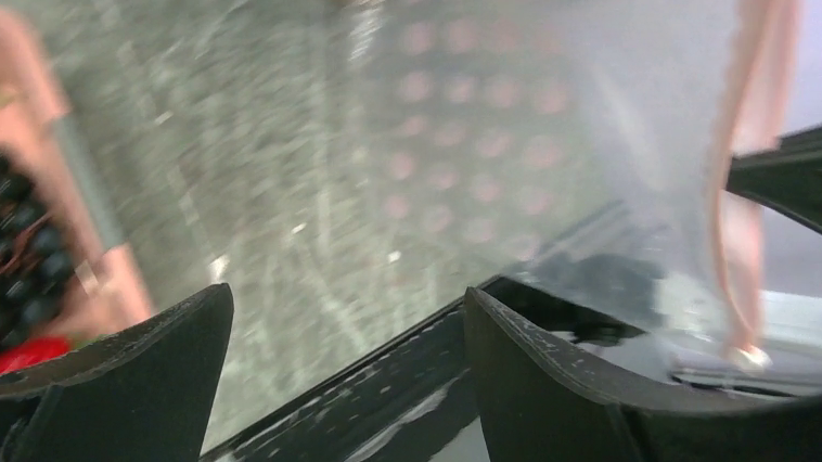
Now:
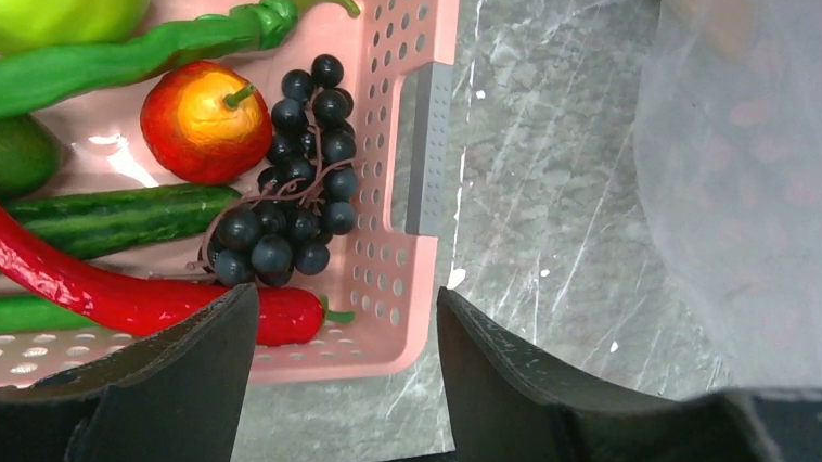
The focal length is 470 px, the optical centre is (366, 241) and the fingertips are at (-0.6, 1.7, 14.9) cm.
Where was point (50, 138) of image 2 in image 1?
out of view
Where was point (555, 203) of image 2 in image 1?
[278, 171]
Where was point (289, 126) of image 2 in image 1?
out of view
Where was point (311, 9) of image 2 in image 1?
out of view
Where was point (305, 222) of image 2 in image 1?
[20, 284]
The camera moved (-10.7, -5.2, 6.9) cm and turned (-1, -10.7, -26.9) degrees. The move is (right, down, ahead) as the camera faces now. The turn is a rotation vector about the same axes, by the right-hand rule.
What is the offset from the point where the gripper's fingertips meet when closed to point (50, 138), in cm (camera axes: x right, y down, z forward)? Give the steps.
Match in image 1: out of view, so can't triangulate
Depth by eye ≈ 20.3 cm
Right of the camera ≈ -13.8 cm
Down from the camera ≈ -4.5 cm
Offset = (right, down, depth) − fingertips = (-13.8, -4.5, 20.3) − (-0.6, 1.7, 14.9) = (-13.2, -6.2, 5.4) cm
Between the fingers? no
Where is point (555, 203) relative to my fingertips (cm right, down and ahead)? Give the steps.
Match in image 1: (278, 171)
Lens distortion: small
Without the rotation = (278, 171) rotated by (1, 10.7, 26.9) degrees = (406, 152)
Shift in x = 406 − 555 = -149 px
Pixels from centre = 406 − 366 = 40 px
Depth = (focal length × move right − pixels from centre × move ahead) ÷ shift = (470 × (-10.7) − 40 × 6.9) ÷ (-149) = (-5029 − 276) ÷ (-149) = -5305 ÷ (-149) = 35.6 cm
Right of the camera = (x − centre x) × depth ÷ focal length = (555 − 366) × 35.6 ÷ 470 = 14.3 cm
Down from the camera = (y − centre y) × depth ÷ focal length = (203 − 241) × 35.6 ÷ 470 = -2.9 cm
Offset = (right, down, depth) − fingertips = (14.3, -2.9, 35.6) − (-0.6, 1.7, 14.9) = (14.9, -4.6, 20.7) cm
Between the fingers? no
